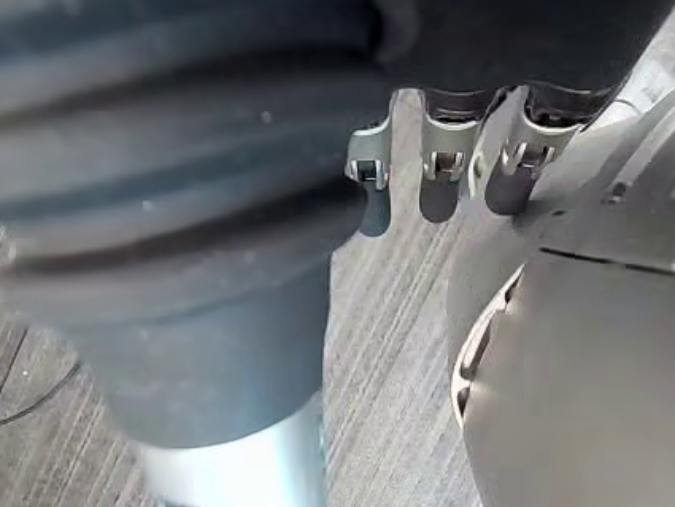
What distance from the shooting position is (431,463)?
0.655 meters

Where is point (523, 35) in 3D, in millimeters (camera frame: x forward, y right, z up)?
(74, 27, 31)

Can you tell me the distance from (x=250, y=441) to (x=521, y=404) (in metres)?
0.074

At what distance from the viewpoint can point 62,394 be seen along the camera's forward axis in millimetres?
724

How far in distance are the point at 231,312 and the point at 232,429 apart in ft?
0.055

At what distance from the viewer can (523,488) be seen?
0.097 meters

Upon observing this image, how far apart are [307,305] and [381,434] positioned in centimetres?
65.8

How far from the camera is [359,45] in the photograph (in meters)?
0.057

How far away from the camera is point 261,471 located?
0.199 ft

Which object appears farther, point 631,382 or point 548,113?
point 548,113

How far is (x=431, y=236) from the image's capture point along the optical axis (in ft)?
2.185

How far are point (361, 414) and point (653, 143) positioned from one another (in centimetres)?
60.6

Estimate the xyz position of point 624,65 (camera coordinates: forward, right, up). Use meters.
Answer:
(0.095, 0.054, 0.035)

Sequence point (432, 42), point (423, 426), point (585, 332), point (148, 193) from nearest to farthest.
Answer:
point (148, 193) → point (432, 42) → point (585, 332) → point (423, 426)

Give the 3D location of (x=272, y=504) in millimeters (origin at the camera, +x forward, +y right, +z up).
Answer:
(61, -9, -34)

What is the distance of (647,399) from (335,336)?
0.609m

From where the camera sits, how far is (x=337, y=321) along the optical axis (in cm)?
67.7

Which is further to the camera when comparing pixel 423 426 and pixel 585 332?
pixel 423 426

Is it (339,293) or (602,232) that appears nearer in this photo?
(602,232)

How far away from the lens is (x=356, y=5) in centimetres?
5.5

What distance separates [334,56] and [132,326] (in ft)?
0.120

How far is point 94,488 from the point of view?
709 mm

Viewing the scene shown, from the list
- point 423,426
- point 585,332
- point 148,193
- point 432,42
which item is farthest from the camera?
point 423,426
